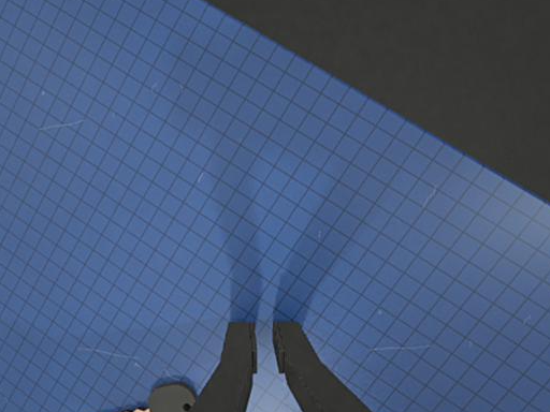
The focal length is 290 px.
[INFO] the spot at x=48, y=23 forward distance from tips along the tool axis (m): 0.032
